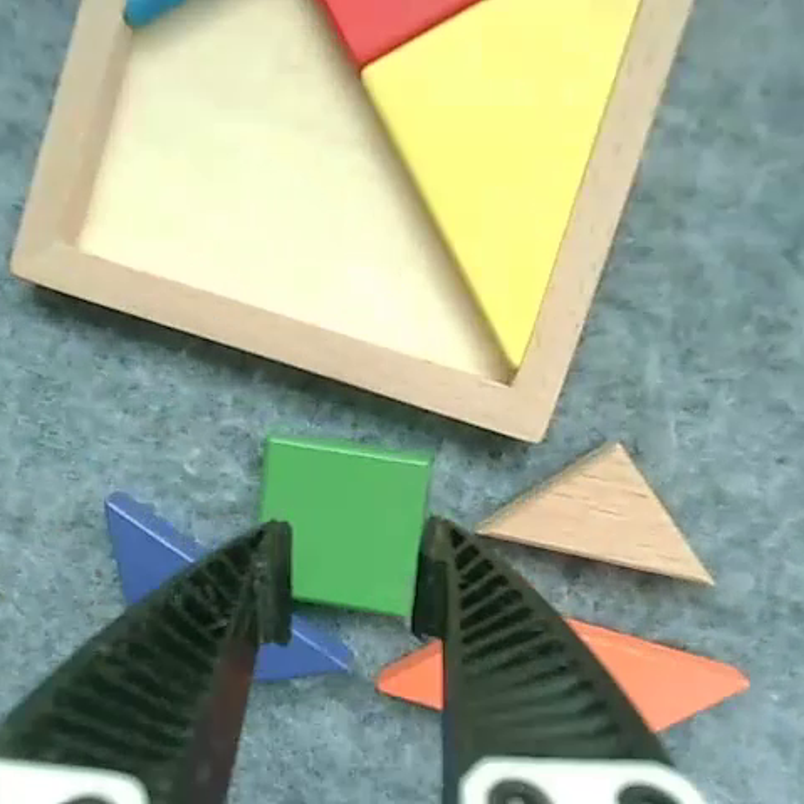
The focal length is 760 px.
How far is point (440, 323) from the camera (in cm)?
16.0
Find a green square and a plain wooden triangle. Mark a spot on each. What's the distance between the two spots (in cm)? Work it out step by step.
Green square: at (346, 504), depth ≈ 15.8 cm
Plain wooden triangle: at (598, 511), depth ≈ 15.3 cm
Offset in the image plane ≈ 5.1 cm
Depth offset = 15.8 − 15.3 = 0.5 cm
Total distance = √(offset in the image plane² + depth offset²) = √(5.1² + 0.5²) = 5.1 cm
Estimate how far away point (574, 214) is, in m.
0.15
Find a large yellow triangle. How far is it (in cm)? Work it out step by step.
Position in the image: (522, 150)
Edge pixels: (382, 119), (579, 185)
Apparent size = √((579 − 382)² + (185 − 119)²) = 208 px
True size ≈ 4.2 cm
Depth = focal length × true size ÷ apparent size = 760 × 4.2 ÷ 208 = 15.3 cm
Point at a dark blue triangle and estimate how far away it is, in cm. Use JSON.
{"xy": [145, 542], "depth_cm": 16.6}
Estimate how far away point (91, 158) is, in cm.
16.8
